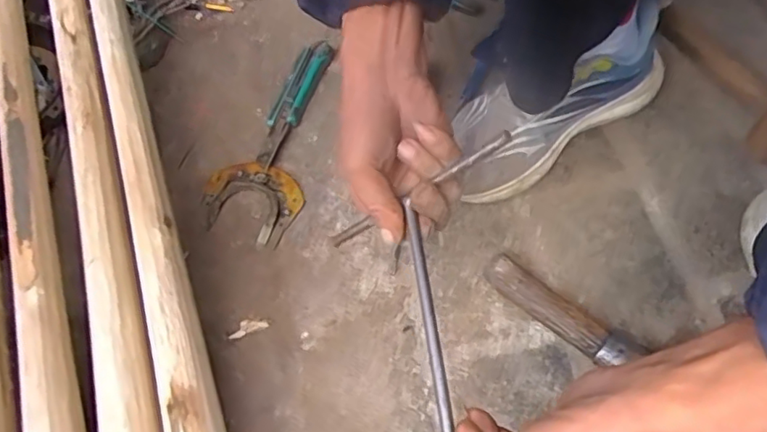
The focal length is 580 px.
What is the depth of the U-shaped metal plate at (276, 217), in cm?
60.1
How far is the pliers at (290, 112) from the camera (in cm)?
66.1
